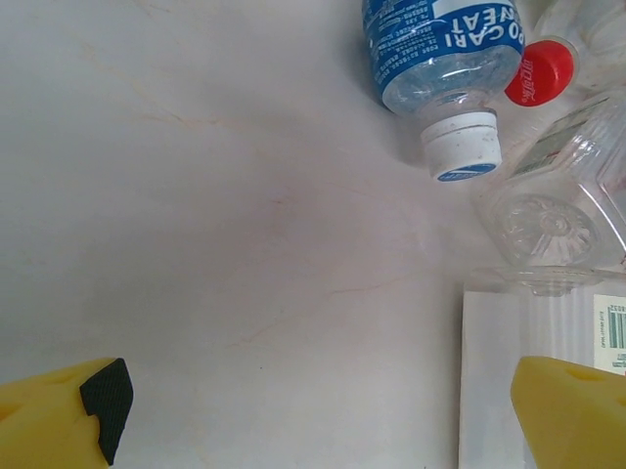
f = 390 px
Query: If the blue-label bottle at pixel (440, 45)'s image x-coordinate (increasing rightward) were mistakenly reported using the red cap at pixel (538, 72)'s, would the value be too small or too large?
A: too large
B: too small
Result: A
Query: Pushing the blue-label bottle at pixel (440, 45) in a straight line until it touches the red cap at pixel (538, 72): which way does the blue-label bottle at pixel (440, 45) travel in the camera's view, right or left?
A: left
B: right
Result: B
